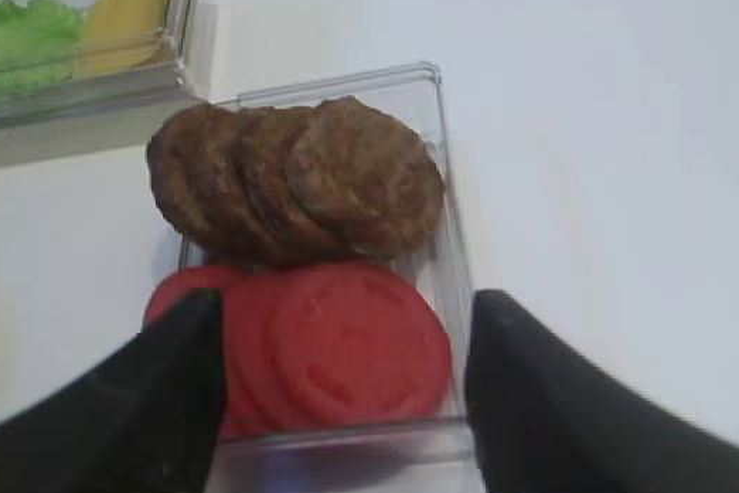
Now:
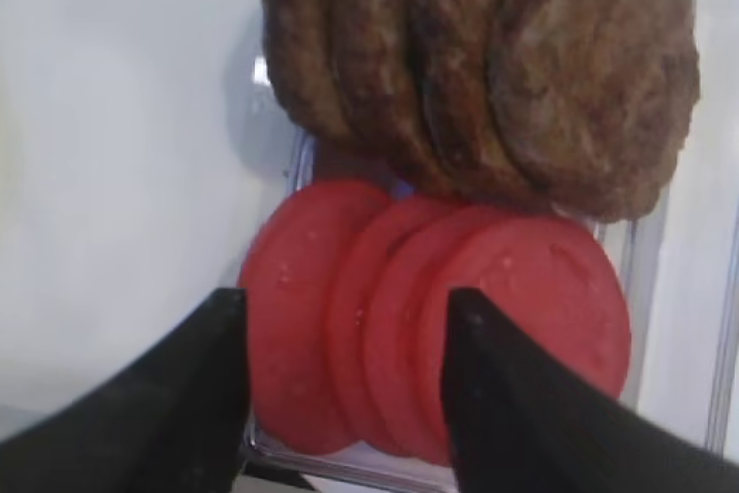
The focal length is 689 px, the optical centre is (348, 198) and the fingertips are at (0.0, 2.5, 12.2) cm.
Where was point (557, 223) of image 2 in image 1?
[366, 266]
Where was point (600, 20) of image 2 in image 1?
[352, 144]
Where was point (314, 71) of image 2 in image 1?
[180, 190]
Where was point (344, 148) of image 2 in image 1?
[210, 239]
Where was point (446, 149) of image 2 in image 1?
[270, 220]
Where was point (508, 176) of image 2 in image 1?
[312, 227]
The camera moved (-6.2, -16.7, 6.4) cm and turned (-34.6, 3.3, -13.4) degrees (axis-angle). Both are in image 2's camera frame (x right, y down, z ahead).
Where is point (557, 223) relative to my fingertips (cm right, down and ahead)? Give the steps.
Match in image 1: (366, 266)
Lens distortion: small
Without the rotation = (366, 266) rotated by (34.6, -3.3, 13.4) degrees = (361, -181)
Shift in y = -181 - 223 = -404 px
Pixels from centre = -181 - 198 = -379 px
Depth = (focal length * move down - pixels from centre * move ahead) / shift = (689 * (-16.7) - (-379) * 6.4) / (-404) = (-11506.3 - (-2425.6)) / (-404) = -9080.7 / (-404) = 22.5 cm
Right of the camera = (x - centre x) * depth / focal length = (557 - 348) * 22.5 / 689 = 6.8 cm
Down from the camera = (y - centre y) * depth / focal length = (223 - 198) * 22.5 / 689 = 0.8 cm
From the fingertips = (right, down, depth) - fingertips = (6.8, 0.8, 22.5) - (0.0, 2.5, 12.2) = (6.8, -1.7, 10.3) cm
Is that point where the fingertips would close? no
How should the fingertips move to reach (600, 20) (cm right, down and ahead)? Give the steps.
Match in image 1: (352, 144)
Lens distortion: small
Without the rotation = (352, 144) rotated by (34.6, -3.3, 13.4) degrees = (382, -359)
Shift in y = -359 - 20 = -379 px
Pixels from centre = -359 - 198 = -557 px
Depth = (focal length * move down - pixels from centre * move ahead) / shift = (689 * (-16.7) - (-557) * 6.4) / (-379) = (-11506.3 - (-3564.8)) / (-379) = -7941.5 / (-379) = 21.0 cm
Right of the camera = (x - centre x) * depth / focal length = (600 - 348) * 21.0 / 689 = 7.7 cm
Down from the camera = (y - centre y) * depth / focal length = (20 - 198) * 21.0 / 689 = -5.4 cm
From the fingertips = (right, down, depth) - fingertips = (7.7, -5.4, 21.0) - (0.0, 2.5, 12.2) = (7.7, -7.9, 8.8) cm
Is that point where the fingertips would close? no
